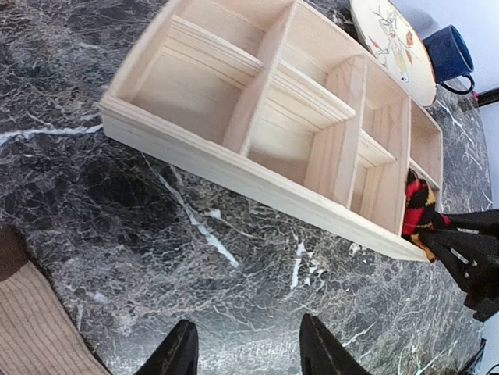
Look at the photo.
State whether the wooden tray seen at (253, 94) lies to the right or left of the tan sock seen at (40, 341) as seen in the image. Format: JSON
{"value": "right"}
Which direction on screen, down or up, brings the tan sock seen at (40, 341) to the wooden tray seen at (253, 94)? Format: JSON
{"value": "up"}
